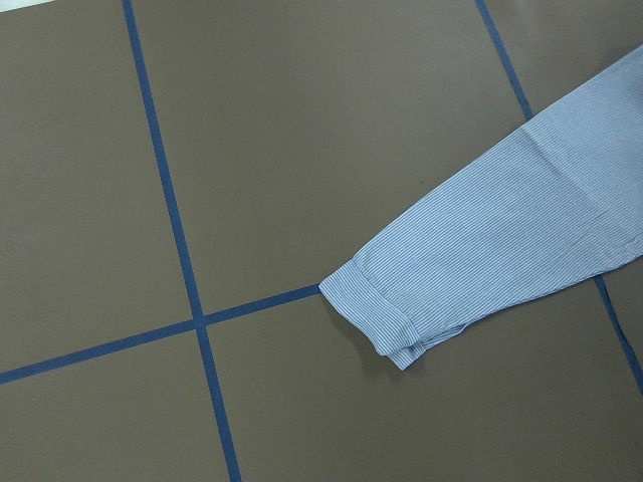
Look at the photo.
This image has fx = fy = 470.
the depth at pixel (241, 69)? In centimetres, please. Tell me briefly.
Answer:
From the lens, pixel (241, 69) is about 51.8 cm away.
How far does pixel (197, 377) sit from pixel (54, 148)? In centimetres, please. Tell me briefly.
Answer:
The 3D distance between pixel (54, 148) and pixel (197, 377) comes to 28.1 cm.
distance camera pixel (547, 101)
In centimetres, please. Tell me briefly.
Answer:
Pixel (547, 101) is at a depth of 52.5 cm.
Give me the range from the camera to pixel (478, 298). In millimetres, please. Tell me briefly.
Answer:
The z-distance from the camera to pixel (478, 298) is 468 mm.
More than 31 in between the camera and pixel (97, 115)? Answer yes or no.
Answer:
No.
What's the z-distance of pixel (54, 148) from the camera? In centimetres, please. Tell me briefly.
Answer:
The z-distance from the camera to pixel (54, 148) is 48.7 cm.
